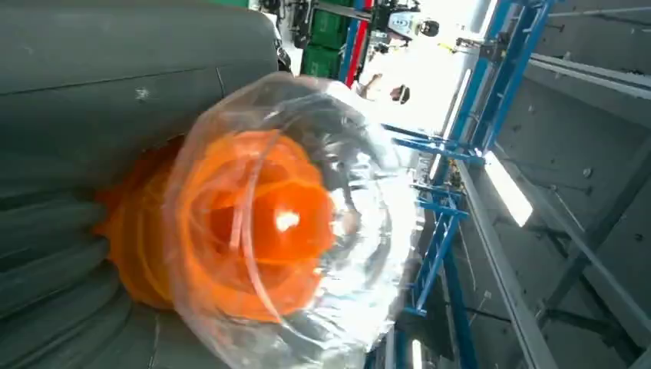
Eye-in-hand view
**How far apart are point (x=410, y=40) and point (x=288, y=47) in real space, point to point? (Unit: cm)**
292.3 cm

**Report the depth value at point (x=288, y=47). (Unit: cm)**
108.1 cm

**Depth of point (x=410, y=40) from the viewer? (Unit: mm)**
3579 mm

